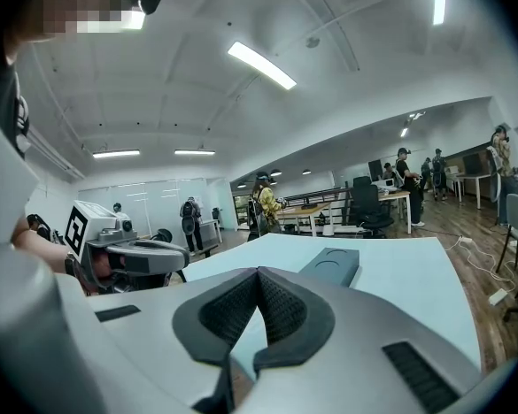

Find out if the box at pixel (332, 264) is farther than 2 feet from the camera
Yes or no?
No

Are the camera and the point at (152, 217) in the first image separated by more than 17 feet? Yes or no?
No

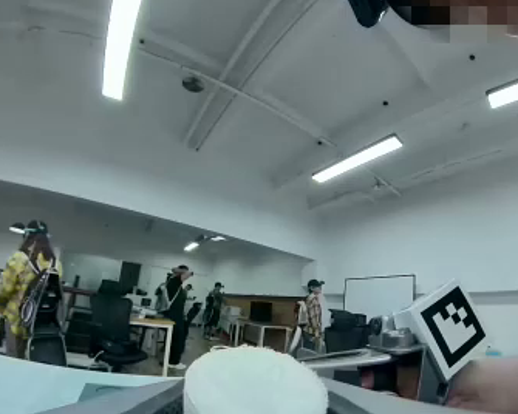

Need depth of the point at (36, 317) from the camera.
Around 3.6 feet

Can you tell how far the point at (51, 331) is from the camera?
Around 3.8 feet

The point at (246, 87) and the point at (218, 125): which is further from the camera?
The point at (218, 125)

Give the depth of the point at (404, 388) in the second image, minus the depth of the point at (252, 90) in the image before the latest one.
-8.1 feet

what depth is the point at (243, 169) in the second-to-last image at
Around 16.7 feet

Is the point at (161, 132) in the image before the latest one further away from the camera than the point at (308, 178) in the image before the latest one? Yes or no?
No

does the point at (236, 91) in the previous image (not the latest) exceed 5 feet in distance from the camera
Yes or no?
Yes

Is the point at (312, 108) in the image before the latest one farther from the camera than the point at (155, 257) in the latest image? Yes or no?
No

